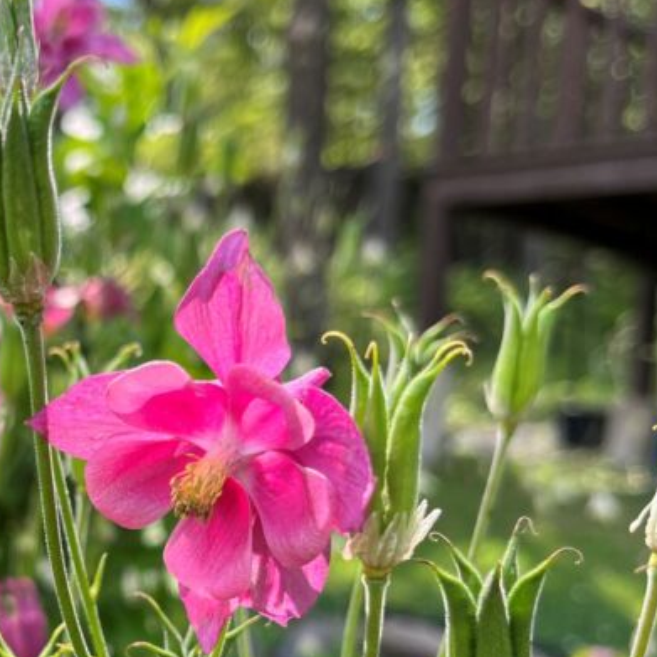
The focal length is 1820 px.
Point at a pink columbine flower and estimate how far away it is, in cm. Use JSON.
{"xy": [226, 452], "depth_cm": 21.8}
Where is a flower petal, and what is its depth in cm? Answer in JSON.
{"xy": [234, 311], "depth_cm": 21.1}
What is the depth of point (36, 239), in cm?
19.9
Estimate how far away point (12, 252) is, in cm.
19.9
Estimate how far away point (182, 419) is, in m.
0.222
